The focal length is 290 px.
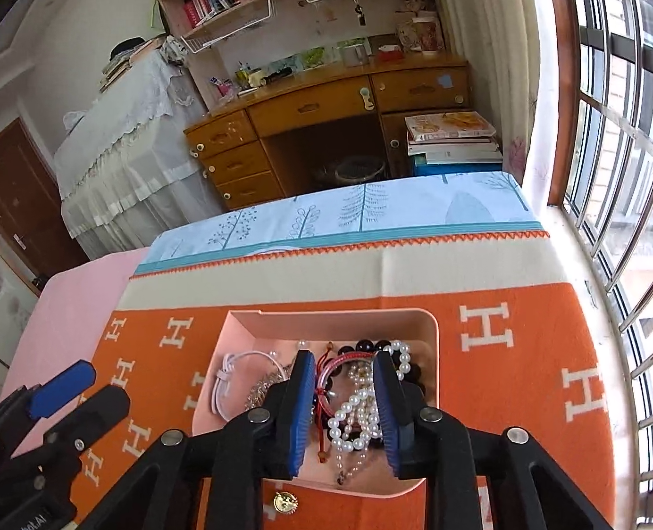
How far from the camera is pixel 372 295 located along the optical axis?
270 millimetres

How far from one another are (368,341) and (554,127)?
2.135 feet

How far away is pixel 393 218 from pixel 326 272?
107 mm

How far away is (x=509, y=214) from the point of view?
28.8cm

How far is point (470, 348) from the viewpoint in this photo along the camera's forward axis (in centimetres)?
20.4

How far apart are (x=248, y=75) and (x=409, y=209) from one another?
1419 mm

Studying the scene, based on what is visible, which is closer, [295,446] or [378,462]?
[295,446]

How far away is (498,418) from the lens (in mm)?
158

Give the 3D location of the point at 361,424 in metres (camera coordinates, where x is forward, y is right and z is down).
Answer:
(0.171, 0.022, 0.106)

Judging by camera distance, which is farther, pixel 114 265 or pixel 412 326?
pixel 114 265

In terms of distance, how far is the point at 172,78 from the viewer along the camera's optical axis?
1.061 m

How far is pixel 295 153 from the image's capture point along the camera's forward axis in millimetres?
1312

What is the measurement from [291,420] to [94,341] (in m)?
0.842

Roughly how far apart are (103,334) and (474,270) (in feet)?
1.826

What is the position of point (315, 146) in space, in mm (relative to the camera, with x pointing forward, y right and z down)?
(1343, -59, -585)

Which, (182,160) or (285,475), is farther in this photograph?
(182,160)

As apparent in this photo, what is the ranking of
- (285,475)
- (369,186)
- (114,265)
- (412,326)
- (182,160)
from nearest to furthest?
1. (285,475)
2. (412,326)
3. (369,186)
4. (114,265)
5. (182,160)

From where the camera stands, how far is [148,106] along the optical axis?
1.047 m

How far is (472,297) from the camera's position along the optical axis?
234mm

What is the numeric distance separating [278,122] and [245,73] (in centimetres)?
57.6

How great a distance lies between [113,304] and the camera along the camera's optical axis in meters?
0.669

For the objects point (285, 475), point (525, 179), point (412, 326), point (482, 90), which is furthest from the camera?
point (482, 90)

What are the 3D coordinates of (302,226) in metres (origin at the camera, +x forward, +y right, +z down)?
(0.384, -0.032, -0.051)
